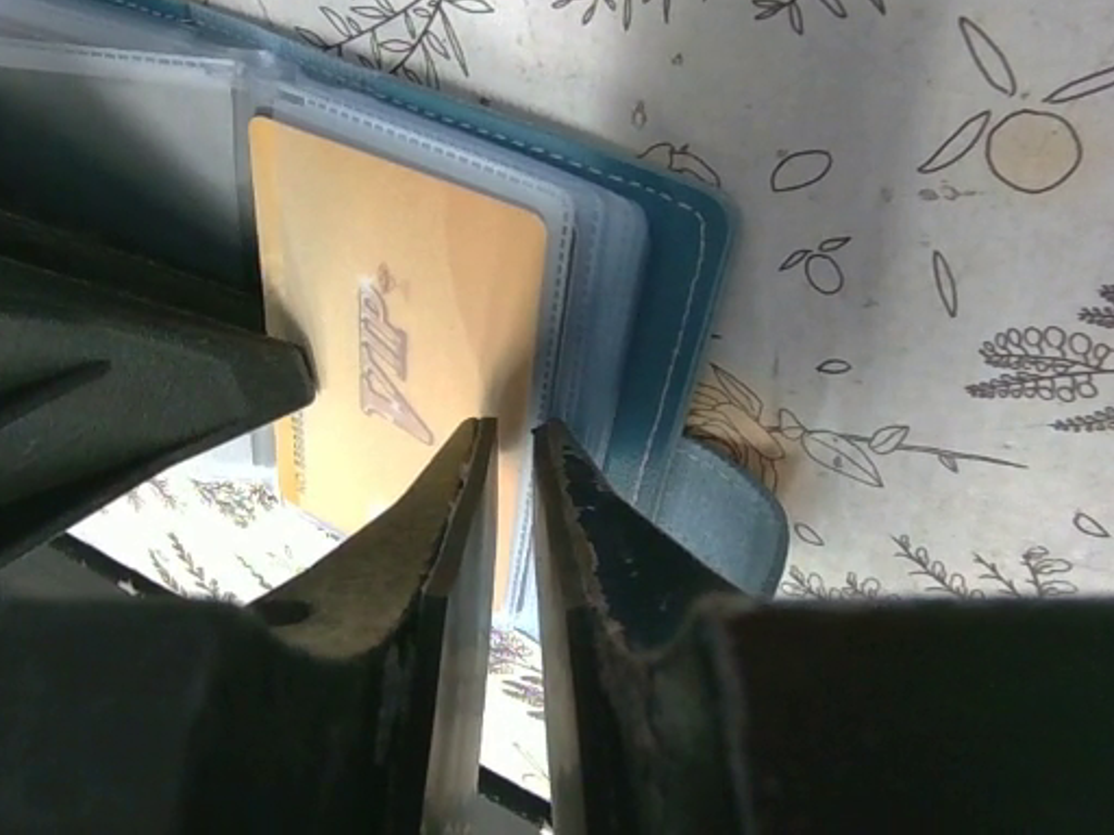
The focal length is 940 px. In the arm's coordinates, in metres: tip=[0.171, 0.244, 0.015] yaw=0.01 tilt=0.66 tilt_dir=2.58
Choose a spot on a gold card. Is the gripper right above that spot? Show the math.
Gold card: at (403, 257)
Spot straight below the gripper: (521, 431)
Offset right in the image ≈ -0.022 m
Offset up in the image ≈ 0.025 m
Image right, in the arm's axes = (cos(yaw), sin(yaw)) = (cos(0.01), sin(0.01)) = (1.000, 0.010)
Image up, in the arm's axes = (-sin(yaw), cos(yaw)) = (-0.010, 1.000)
Move = offset right × image right + offset up × image up = -0.022 × (1.000, 0.010) + 0.025 × (-0.010, 1.000) = (-0.022, 0.025) m
Goal = tip + move = (0.171, 0.244) + (-0.022, 0.025) = (0.149, 0.269) m
Length of the move = √((-0.022)² + 0.025²) = 0.033 m
Lined up (within 0.02 m)? 0.033 ≥ 0.02, so no
